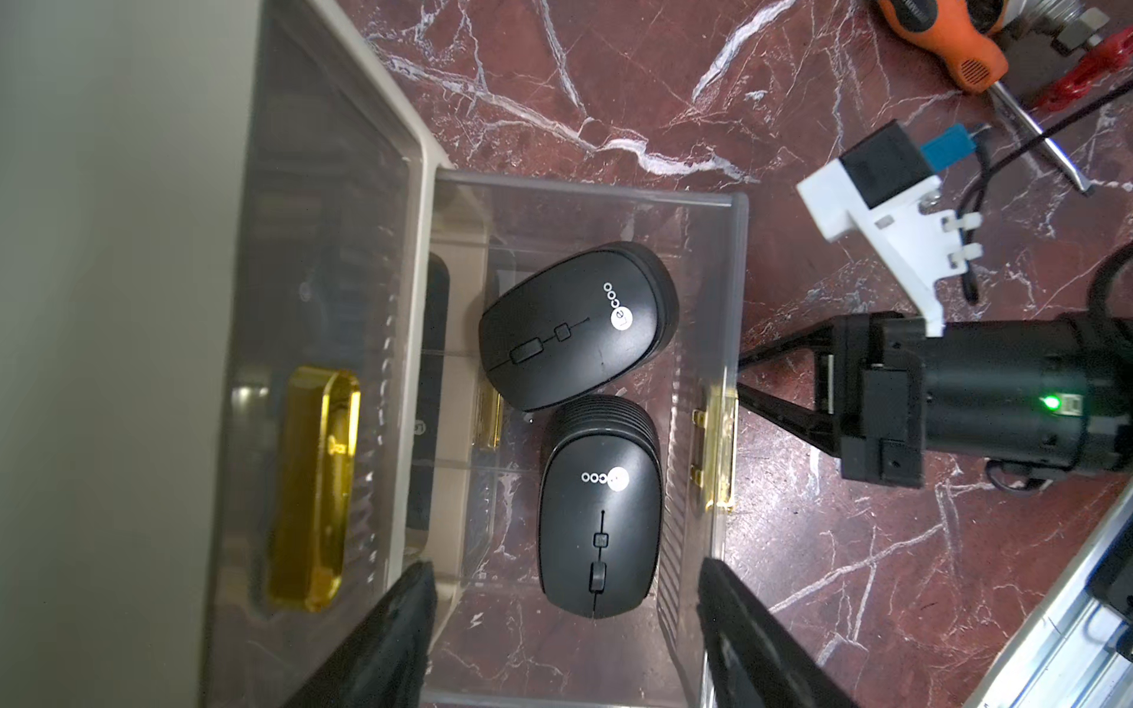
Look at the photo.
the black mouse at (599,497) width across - 5.5 centimeters.
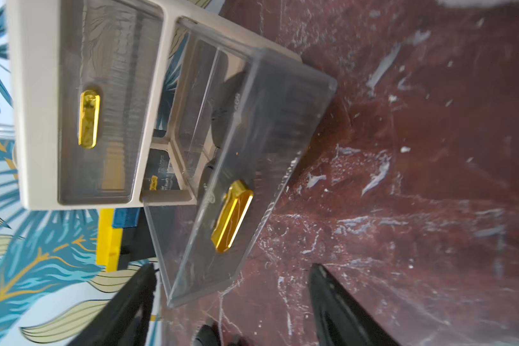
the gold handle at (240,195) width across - 1.5 centimeters.
